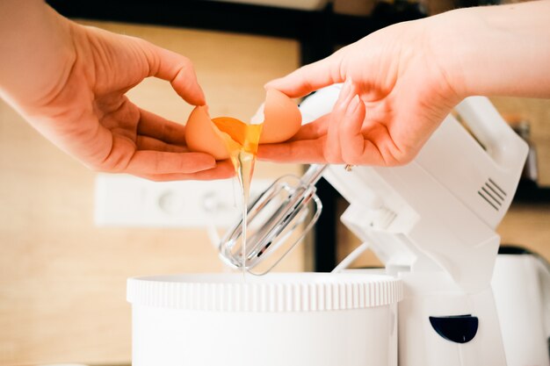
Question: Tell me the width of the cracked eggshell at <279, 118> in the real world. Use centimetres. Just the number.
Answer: 3.7

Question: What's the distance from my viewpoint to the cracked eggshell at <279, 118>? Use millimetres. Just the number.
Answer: 507

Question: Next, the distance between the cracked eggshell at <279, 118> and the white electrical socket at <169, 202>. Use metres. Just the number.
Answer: 0.343

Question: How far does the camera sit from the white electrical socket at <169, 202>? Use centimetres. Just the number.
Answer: 81.6

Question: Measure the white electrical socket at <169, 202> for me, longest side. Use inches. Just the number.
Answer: 8.2

